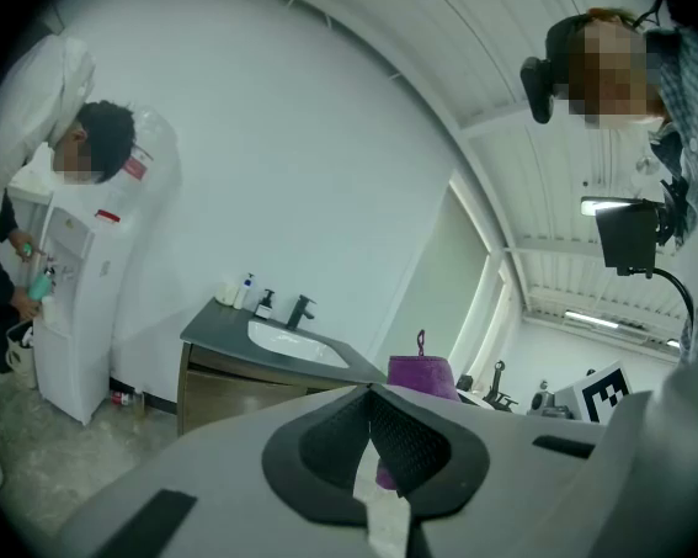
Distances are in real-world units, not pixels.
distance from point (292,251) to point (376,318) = 0.71 meters.
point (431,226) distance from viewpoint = 1.43 meters.
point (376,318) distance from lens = 1.27 meters.
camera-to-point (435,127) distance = 1.33 meters.
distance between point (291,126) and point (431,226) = 1.21 meters.
